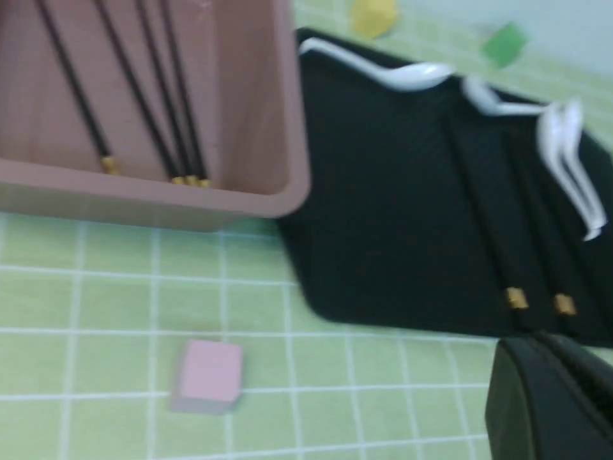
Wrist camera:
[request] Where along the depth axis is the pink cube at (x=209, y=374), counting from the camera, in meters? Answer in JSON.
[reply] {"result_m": 0.338}
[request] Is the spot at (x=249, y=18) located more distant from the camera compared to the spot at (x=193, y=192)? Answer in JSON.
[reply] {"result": true}
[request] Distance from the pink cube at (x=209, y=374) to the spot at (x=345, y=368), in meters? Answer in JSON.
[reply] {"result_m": 0.123}
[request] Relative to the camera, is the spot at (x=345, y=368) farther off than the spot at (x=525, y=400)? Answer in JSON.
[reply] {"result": true}
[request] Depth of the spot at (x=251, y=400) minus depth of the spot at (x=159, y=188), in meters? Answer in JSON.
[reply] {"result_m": 0.055}
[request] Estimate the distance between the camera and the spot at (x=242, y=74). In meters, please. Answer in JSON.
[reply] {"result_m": 0.466}
